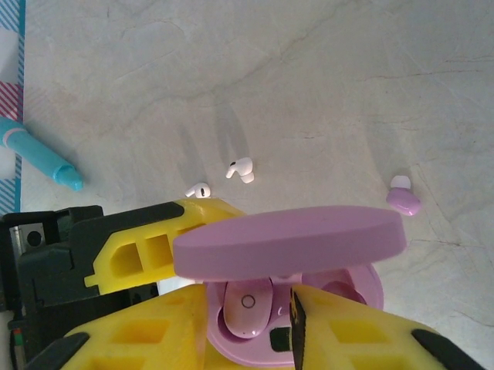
If someone crossed the teal pen at [42, 160] over to the gripper's opposite side, would it move left or right as seen by the camera? Right
Would turning the camera to the left make the case at [347, 285] drift toward the edge of the frame? Yes
